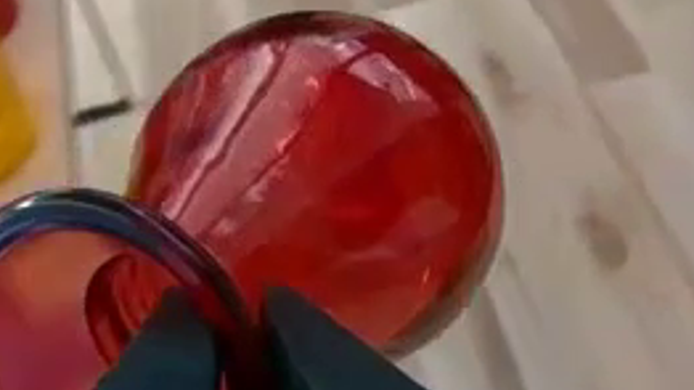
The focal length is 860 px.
Distance of the surface at (350, 96) from camera < 10 in?
yes

Let me know the depth of the surface at (197, 157). Reply in plain English.
I'd estimate 4.9 in.

Distance from camera: which is greater, the surface at (438, 147) or the surface at (666, 245)? Reply in plain English.
The surface at (666, 245) is the farther one.

How far off is the surface at (666, 245) from the surface at (197, 157)? Reply in plain English.
Around 15.5 in.

